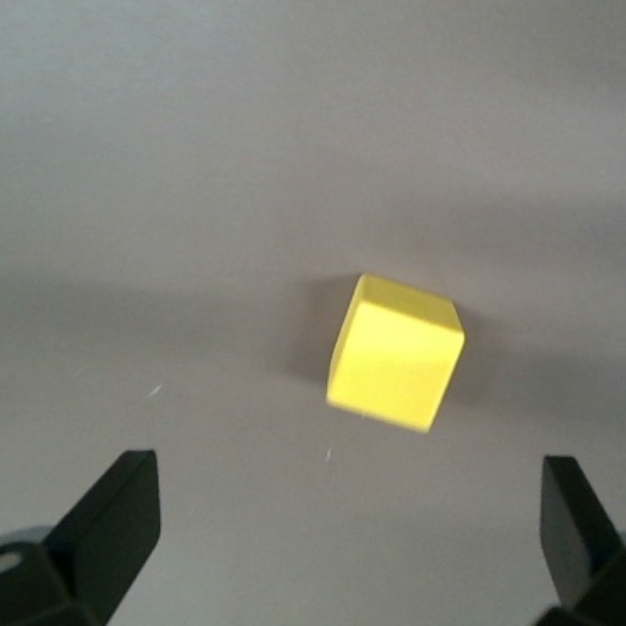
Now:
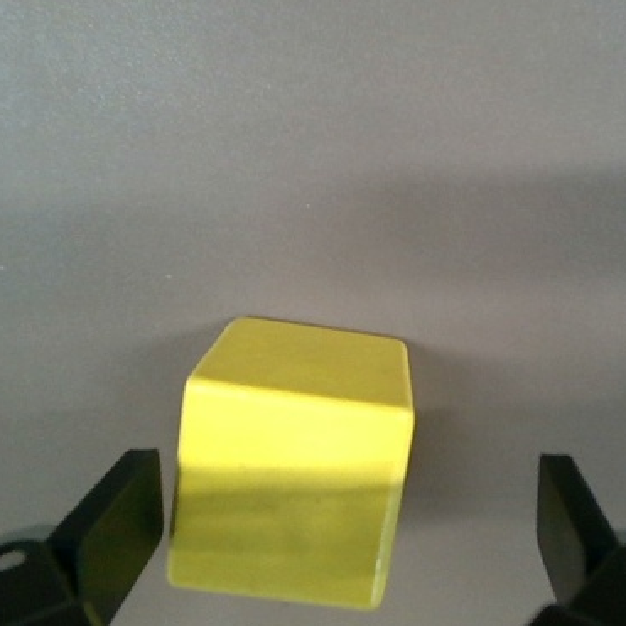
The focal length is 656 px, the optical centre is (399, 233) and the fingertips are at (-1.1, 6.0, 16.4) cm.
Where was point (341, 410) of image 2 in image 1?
[429, 328]
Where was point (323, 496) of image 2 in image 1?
[412, 370]
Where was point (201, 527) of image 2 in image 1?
[349, 373]
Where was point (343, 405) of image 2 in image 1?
[430, 326]
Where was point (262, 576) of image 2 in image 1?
[375, 403]
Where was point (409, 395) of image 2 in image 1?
[459, 326]
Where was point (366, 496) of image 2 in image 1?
[434, 374]
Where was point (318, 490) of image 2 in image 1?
[410, 366]
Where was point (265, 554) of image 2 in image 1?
[378, 393]
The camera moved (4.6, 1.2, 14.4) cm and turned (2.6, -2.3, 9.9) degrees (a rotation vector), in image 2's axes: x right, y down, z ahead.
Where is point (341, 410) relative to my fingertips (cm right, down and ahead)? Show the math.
In image 1: (429, 328)
Lens distortion: small
With the camera's turn undone = (429, 328) rotated by (-2.6, 2.3, -9.9) degrees = (474, 350)
Disparity in x = 474 - 341 = 133 px
Pixels from centre = 474 - 399 = 75 px
Depth = (focal length * move right - pixels from centre * move ahead) / disparity = (656 * 4.6 - 75 * 14.4) / 133 = (3017.6 - 1080) / 133 = 1937.6 / 133 = 14.6 cm
Right of the camera = (x - centre x) * depth / focal length = (341 - 399) * 14.6 / 656 = -1.3 cm
Down from the camera = (y - centre y) * depth / focal length = (410 - 233) * 14.6 / 656 = 3.9 cm
Offset = (right, down, depth) - fingertips = (-1.3, 3.9, 14.6) - (-1.1, 6.0, 16.4) = (-0.2, -2.1, -1.8) cm
Would closing now pinch that exact spot? no
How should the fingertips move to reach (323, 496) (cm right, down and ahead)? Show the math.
In image 1: (412, 370)
Lens distortion: small
With the camera's turn undone = (412, 370) rotated by (-2.6, 2.3, -9.9) degrees = (465, 395)
Disparity in x = 465 - 323 = 142 px
Pixels from centre = 465 - 399 = 66 px
Depth = (focal length * move right - pixels from centre * move ahead) / disparity = (656 * 4.6 - 66 * 14.4) / 142 = (3017.6 - 950.4) / 142 = 2067.2 / 142 = 14.6 cm
Right of the camera = (x - centre x) * depth / focal length = (323 - 399) * 14.6 / 656 = -1.7 cm
Down from the camera = (y - centre y) * depth / focal length = (496 - 233) * 14.6 / 656 = 5.9 cm
Offset = (right, down, depth) - fingertips = (-1.7, 5.9, 14.6) - (-1.1, 6.0, 16.4) = (-0.6, -0.1, -1.8) cm
Would closing now pinch that exact spot? yes
